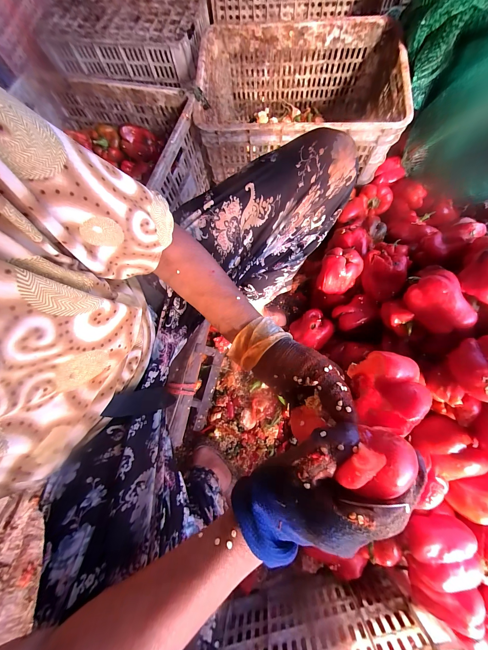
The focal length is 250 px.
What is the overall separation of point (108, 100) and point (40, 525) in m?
1.108

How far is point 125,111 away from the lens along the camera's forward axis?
67.8 cm

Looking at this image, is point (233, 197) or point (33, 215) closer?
point (33, 215)

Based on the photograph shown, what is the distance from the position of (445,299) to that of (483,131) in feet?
1.691

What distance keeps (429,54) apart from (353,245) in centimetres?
47.5

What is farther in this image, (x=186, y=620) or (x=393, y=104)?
(x=393, y=104)

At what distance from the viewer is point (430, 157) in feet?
2.155

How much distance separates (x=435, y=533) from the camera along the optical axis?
0.408 meters

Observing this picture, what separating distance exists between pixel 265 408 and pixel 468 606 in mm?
421

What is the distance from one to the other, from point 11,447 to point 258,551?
21.7 centimetres

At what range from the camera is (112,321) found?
0.881 ft

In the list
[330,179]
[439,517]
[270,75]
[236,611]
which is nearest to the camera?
[330,179]

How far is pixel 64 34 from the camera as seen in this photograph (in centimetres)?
72.4

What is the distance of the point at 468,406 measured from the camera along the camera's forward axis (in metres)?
0.397

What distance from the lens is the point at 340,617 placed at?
0.455 meters

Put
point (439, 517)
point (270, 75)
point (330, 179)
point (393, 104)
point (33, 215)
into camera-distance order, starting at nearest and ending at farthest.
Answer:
1. point (33, 215)
2. point (330, 179)
3. point (439, 517)
4. point (393, 104)
5. point (270, 75)

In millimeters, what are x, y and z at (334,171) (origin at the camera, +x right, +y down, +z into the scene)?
(112, -190, 289)

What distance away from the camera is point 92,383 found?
28.3cm

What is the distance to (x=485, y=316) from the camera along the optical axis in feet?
1.398

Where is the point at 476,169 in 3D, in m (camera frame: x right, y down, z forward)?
(0.617, -0.417, 0.615)

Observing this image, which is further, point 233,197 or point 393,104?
point 393,104

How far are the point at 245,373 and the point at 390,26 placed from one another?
98.7cm

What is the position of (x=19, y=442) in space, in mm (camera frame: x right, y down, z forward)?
(-191, 99, 220)
